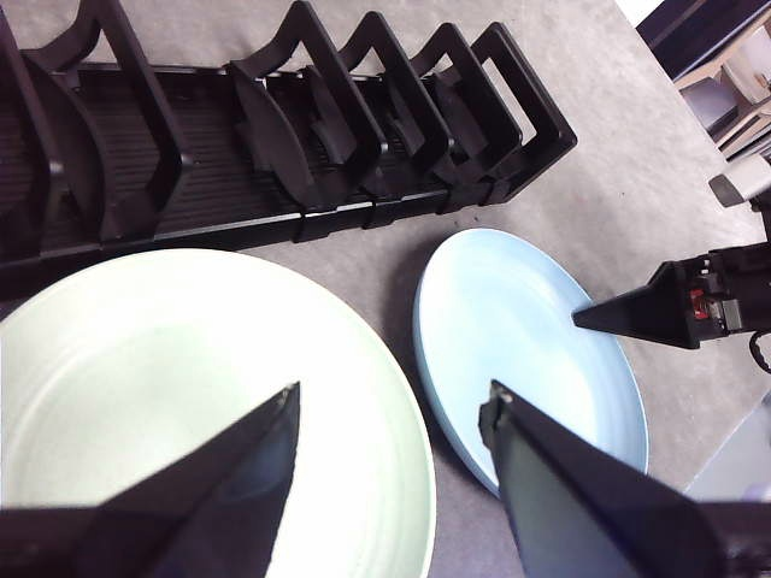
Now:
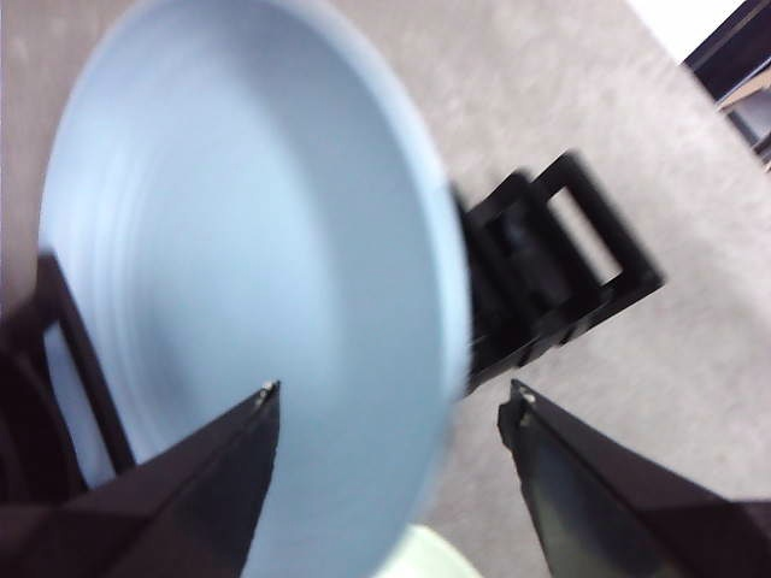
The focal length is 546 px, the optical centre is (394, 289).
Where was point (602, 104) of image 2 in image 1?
[543, 25]
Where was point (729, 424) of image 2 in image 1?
hidden
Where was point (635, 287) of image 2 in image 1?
[549, 144]
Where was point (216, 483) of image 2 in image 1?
on the gripper
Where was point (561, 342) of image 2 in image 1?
[483, 201]
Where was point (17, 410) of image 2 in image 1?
out of view
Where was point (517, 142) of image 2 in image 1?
hidden
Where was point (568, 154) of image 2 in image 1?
[497, 23]
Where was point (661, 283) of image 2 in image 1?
[573, 142]
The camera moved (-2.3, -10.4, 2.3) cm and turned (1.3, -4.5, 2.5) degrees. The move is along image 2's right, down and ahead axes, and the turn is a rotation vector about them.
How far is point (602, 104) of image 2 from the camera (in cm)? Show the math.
Same point in image 1: (543, 25)
Lens distortion: small
Without the rotation = (543, 25) rotated by (-1.3, 4.5, -2.5) degrees = (577, 27)
Shift in y = 27 − 104 = -77 px
Pixels from centre = 27 − 289 = -262 px
Depth = (focal length × move down − pixels from centre × move ahead) ÷ shift = (546 × (-10.4) − (-262) × 2.3) ÷ (-77) = (-5678.4 − (-602.6)) ÷ (-77) = -5075.8 ÷ (-77) = 65.9 cm
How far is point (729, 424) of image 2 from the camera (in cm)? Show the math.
Same point in image 1: hidden, so can't triangulate
Depth by eye ≈ 46.3 cm
